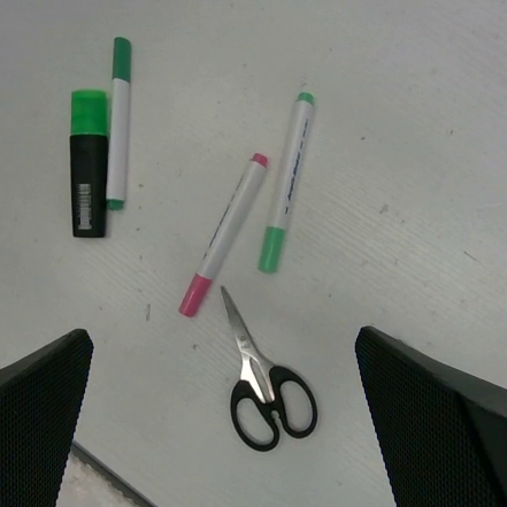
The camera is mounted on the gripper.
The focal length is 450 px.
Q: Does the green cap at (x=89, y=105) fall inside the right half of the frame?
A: no
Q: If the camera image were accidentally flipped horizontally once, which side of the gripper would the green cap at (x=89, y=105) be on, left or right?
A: right
